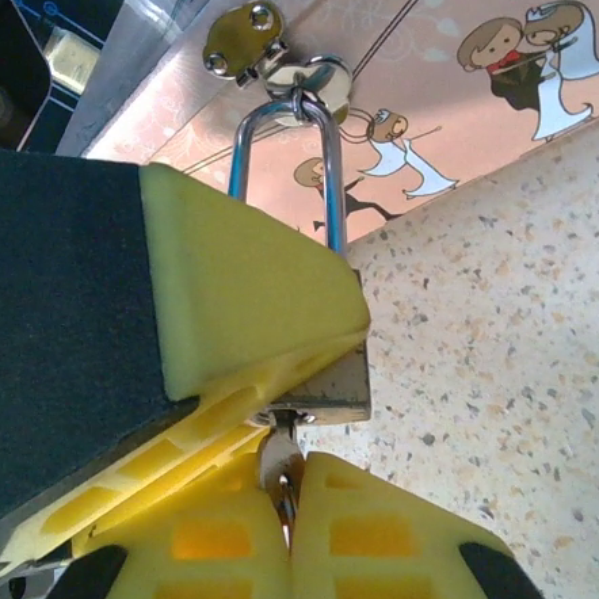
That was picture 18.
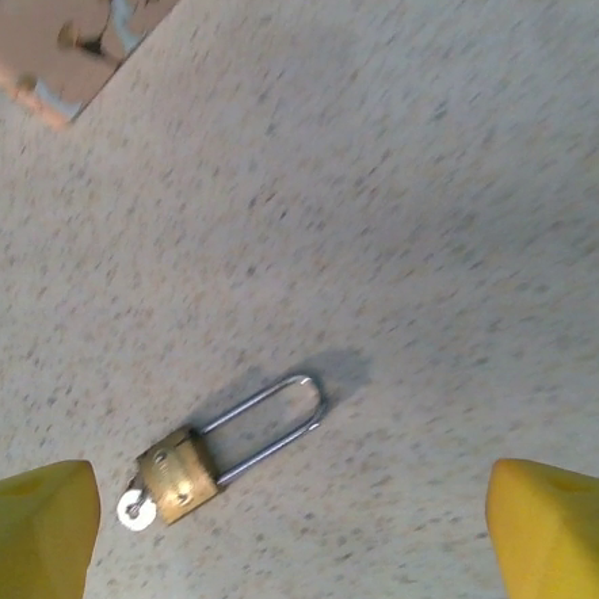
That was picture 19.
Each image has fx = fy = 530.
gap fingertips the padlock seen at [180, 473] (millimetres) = 123
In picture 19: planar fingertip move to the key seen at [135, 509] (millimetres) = 63 to the left, 104 down
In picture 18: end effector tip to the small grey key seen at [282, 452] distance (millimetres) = 11
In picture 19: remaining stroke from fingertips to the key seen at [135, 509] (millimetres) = 86
